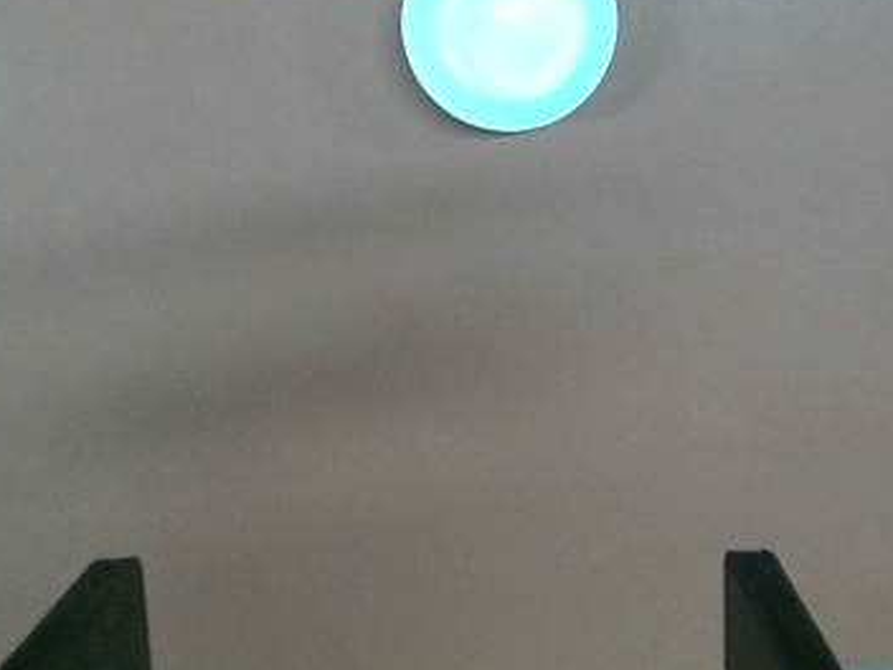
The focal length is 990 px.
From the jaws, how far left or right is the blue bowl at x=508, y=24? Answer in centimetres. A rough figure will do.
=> 2 cm to the right
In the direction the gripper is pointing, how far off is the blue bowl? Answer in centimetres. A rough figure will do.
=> 43 cm
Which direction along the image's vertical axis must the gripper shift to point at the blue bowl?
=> up
